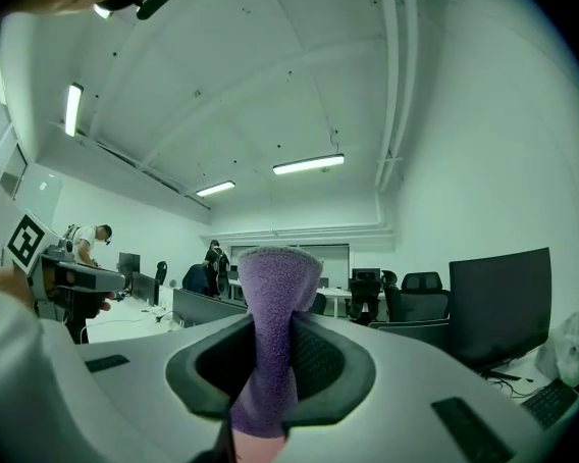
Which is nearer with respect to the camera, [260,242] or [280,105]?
[280,105]

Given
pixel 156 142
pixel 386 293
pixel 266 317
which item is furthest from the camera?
pixel 156 142

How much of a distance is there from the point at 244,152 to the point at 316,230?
2239mm

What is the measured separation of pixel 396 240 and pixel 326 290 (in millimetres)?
1840

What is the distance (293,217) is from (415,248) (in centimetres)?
269.9

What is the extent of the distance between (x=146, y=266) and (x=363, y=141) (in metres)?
5.309

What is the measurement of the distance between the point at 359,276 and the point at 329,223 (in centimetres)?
147.3

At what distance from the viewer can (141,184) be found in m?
2.817

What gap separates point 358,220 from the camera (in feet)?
10.934

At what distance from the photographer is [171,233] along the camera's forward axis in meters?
3.573

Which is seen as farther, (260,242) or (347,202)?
(260,242)

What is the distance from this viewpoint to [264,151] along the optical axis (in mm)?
2883

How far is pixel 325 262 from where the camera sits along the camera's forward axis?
3692mm

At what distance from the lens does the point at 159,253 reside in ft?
10.304

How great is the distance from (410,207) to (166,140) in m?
4.465

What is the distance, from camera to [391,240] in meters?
3.142

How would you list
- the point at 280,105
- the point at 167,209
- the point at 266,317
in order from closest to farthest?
the point at 266,317 < the point at 280,105 < the point at 167,209

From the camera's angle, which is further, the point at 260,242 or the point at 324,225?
the point at 260,242

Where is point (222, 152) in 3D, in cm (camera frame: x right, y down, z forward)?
(-136.6, -166.4, 284.9)

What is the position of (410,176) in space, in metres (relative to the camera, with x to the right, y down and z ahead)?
(1.940, -0.871, 2.093)

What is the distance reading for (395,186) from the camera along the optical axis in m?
2.847

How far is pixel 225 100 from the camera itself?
165.8cm

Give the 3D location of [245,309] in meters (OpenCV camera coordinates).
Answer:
(-0.201, 0.363, 0.649)
